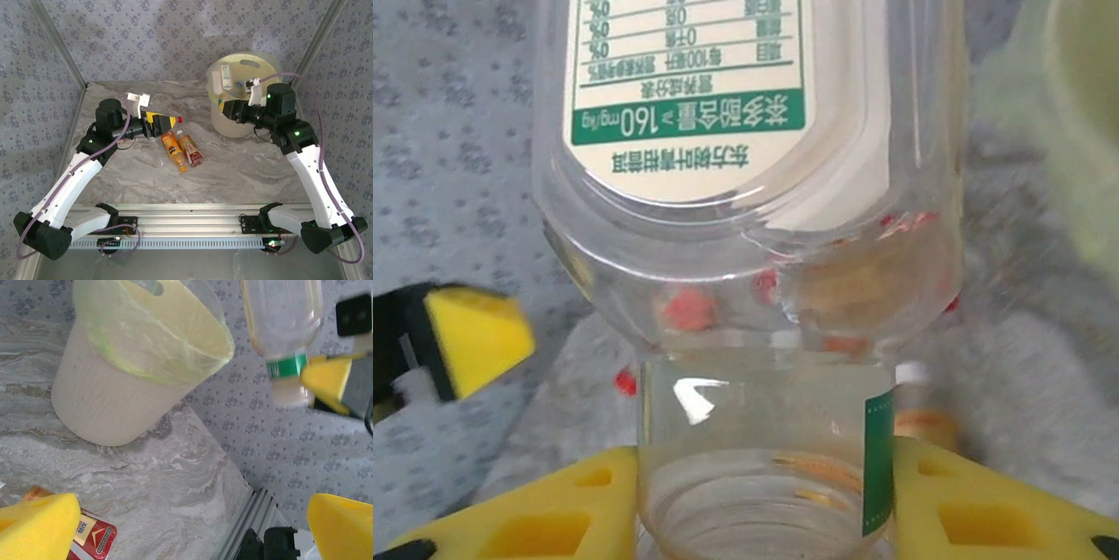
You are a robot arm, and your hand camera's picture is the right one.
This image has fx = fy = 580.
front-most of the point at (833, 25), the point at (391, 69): the point at (833, 25)
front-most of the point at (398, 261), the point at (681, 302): the point at (681, 302)
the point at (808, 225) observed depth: 78 mm
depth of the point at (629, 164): 81 mm
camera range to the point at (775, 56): 75 mm
